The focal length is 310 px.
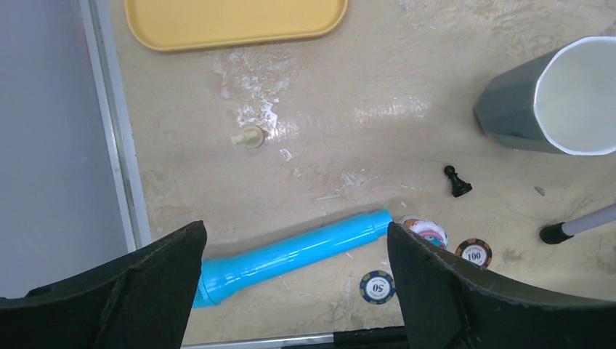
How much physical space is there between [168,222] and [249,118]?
0.149 m

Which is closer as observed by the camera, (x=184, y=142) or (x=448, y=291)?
(x=448, y=291)

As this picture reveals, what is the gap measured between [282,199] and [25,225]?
0.770 ft

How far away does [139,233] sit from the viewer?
0.360 metres

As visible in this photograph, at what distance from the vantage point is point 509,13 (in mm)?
311

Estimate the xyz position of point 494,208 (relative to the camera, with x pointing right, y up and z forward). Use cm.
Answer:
(19.7, -3.4, 33.7)

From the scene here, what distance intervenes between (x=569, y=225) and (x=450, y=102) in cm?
17.0

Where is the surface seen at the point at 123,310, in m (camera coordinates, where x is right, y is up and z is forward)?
(-0.050, -0.035, 0.082)

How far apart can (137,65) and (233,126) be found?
12.0 cm

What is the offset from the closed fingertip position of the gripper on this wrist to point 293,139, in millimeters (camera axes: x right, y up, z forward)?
(-13, 65, 185)

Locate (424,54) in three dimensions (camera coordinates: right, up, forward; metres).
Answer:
(0.114, 0.125, 0.318)

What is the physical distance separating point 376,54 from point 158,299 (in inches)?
11.73

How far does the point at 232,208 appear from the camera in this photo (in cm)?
34.5

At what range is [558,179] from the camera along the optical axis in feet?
1.086

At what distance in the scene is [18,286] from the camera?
267mm

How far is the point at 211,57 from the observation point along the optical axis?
325 mm

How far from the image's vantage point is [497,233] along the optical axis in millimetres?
341

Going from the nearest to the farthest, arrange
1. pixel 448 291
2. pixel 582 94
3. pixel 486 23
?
1. pixel 448 291
2. pixel 582 94
3. pixel 486 23

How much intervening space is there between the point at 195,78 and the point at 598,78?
354mm

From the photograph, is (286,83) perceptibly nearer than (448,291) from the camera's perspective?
No

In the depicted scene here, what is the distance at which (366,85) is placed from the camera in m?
0.324

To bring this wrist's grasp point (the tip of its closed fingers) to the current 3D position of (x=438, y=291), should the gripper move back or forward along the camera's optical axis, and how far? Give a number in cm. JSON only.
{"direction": "back", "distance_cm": 5.8}

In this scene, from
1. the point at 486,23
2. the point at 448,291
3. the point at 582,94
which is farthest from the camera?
the point at 486,23

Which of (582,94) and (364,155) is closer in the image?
(582,94)

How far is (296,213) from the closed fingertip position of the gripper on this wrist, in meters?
0.196

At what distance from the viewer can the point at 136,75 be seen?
32.9 cm

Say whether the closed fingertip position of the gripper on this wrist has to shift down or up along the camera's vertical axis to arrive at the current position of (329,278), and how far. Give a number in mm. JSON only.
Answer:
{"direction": "down", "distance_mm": 90}
